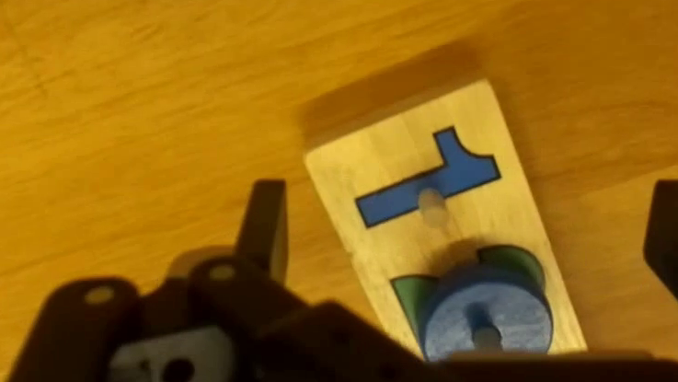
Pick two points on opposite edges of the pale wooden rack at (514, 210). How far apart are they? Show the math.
True size: about 5.4 cm
Edge pixels: (361, 280), (537, 211)
Size in pixels = sqrt((537 - 361)^2 + (280 - 211)^2) = 189 px
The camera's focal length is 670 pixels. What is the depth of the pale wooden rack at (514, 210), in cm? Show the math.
Distance = focal length * true size / size in pixels = 670 * 5.4 / 189 = 19.1 cm
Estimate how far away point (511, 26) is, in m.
0.183
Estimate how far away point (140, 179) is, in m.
0.196
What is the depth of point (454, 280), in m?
0.190
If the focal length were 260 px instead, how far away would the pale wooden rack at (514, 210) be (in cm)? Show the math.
Distance = focal length * true size / size in pixels = 260 * 5.4 / 189 = 7.4 cm
